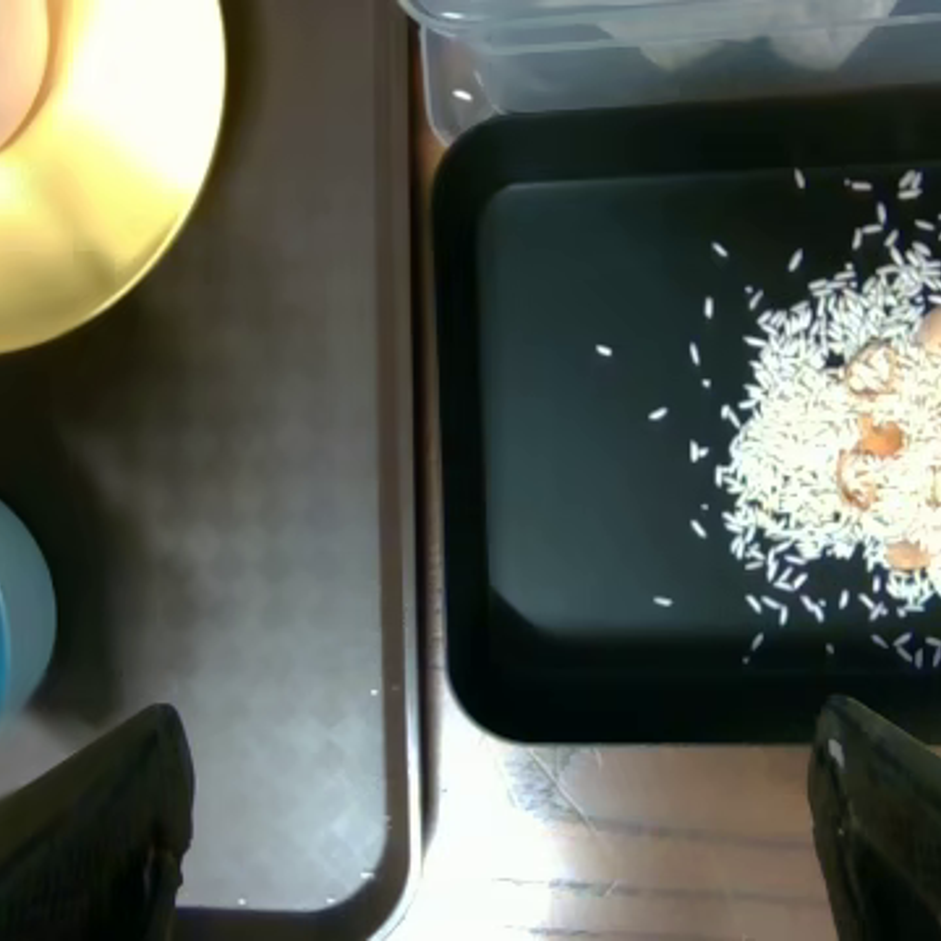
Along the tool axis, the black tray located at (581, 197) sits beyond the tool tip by 22.2 centimetres.
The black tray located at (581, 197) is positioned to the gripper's right.
